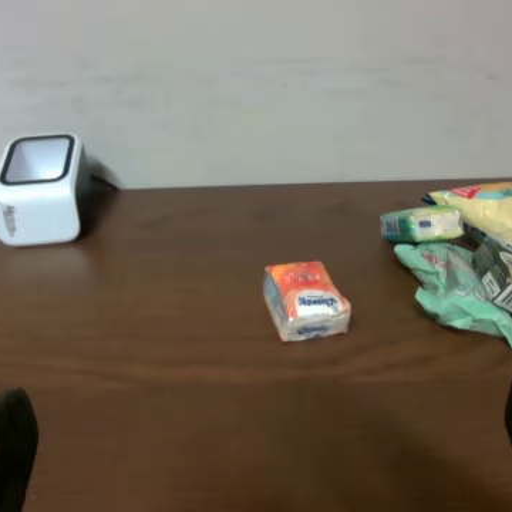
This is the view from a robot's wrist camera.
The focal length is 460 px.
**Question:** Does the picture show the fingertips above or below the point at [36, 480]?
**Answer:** Above.

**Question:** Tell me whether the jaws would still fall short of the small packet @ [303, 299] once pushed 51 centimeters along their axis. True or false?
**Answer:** False.

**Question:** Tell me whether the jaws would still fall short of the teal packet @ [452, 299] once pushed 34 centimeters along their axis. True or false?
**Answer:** False.

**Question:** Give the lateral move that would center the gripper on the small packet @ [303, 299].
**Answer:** Right 3.2 centimeters.

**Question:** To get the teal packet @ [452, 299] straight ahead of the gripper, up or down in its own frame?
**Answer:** Down.

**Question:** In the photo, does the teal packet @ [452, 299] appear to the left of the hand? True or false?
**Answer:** False.

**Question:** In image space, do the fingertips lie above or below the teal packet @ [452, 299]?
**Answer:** Below.

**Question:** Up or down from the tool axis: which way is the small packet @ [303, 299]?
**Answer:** Down.

